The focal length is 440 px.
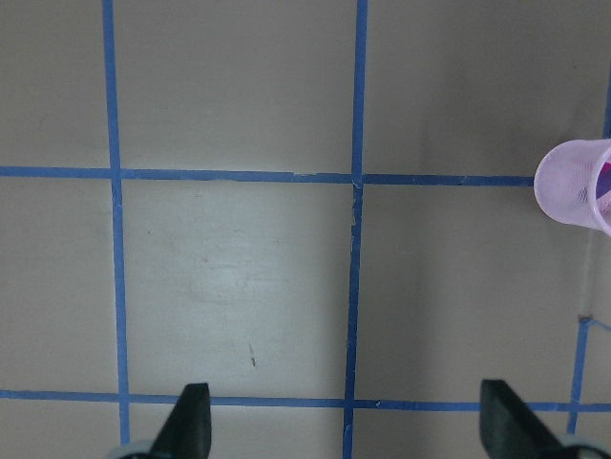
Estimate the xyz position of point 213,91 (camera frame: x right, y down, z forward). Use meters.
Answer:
(-0.092, -0.135, 0.428)

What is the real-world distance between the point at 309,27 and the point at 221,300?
283 millimetres

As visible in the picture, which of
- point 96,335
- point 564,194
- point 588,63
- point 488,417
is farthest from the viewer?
point 96,335

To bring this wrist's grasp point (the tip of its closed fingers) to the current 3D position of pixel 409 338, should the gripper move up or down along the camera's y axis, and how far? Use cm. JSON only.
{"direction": "down", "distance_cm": 5.5}

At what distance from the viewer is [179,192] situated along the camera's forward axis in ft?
1.452

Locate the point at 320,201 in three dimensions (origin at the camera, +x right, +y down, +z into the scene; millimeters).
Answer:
(12, -30, 443)

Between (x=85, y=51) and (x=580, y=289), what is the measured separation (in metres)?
0.546

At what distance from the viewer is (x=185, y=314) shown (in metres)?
0.461

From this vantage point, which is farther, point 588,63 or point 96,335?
point 96,335

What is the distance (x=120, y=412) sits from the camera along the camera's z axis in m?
0.478

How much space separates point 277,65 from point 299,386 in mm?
328

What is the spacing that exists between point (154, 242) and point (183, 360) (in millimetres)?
129

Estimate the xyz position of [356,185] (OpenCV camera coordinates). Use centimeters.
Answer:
(4.8, -4.5, 44.0)

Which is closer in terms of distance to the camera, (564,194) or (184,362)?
(564,194)

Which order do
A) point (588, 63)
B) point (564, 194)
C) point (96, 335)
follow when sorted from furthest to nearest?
point (96, 335) → point (588, 63) → point (564, 194)

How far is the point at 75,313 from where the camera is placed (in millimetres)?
462

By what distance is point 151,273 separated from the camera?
455 millimetres

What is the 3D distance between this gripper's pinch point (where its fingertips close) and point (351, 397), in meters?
0.336

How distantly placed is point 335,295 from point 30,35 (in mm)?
391

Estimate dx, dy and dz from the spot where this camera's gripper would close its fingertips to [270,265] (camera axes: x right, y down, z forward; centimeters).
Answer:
(-5.1, -2.3, 29.2)

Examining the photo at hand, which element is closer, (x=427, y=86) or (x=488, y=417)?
(x=488, y=417)

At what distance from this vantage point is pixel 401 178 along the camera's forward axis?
0.439m

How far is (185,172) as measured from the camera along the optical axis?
1.442 ft

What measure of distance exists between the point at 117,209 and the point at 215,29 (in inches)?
7.90

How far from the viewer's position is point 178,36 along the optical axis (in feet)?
1.382

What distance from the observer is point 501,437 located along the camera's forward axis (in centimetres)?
12.9

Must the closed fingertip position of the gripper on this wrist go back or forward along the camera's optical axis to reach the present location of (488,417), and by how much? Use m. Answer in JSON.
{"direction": "back", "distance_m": 0.021}
